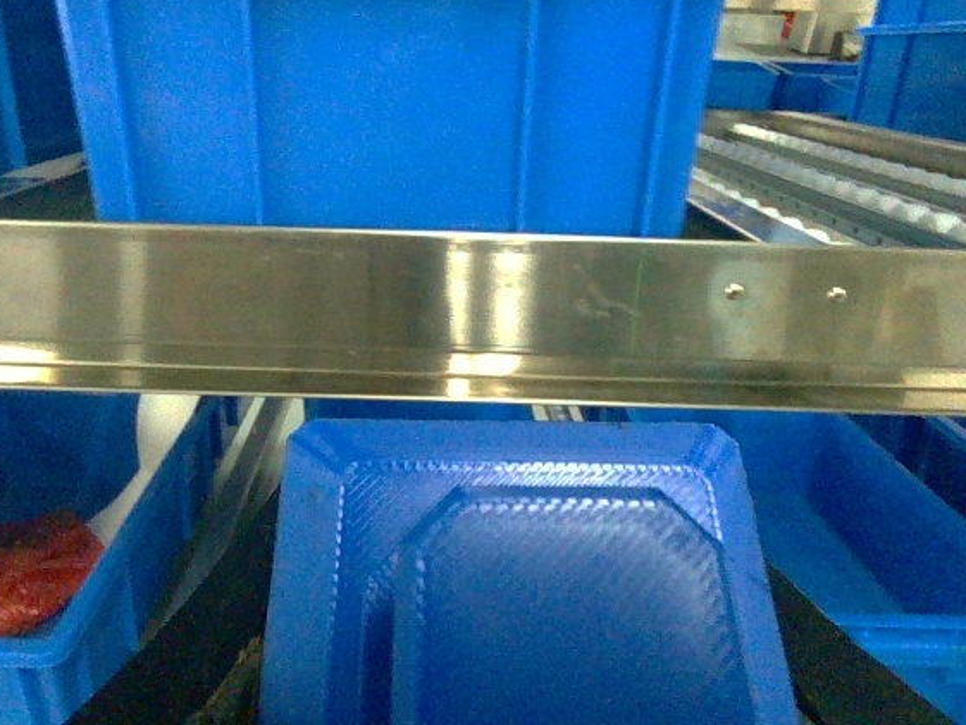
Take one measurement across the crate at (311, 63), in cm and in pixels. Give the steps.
Physical size ≈ 30.1 cm
Endpoints: (69, 57), (706, 74)
Apparent size = √((706 - 69)² + (74 - 57)²) = 637 px
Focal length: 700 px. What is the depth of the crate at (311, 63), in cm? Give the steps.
Distance from the camera = focal length × physical size / apparent size = 700 × 30.1 / 637 = 33.1 cm
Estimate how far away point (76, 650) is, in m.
0.61
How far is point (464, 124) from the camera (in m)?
0.34
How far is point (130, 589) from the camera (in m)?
0.72
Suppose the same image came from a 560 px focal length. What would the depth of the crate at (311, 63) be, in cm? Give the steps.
Distance from the camera = focal length × physical size / apparent size = 560 × 30.1 / 637 = 26.5 cm
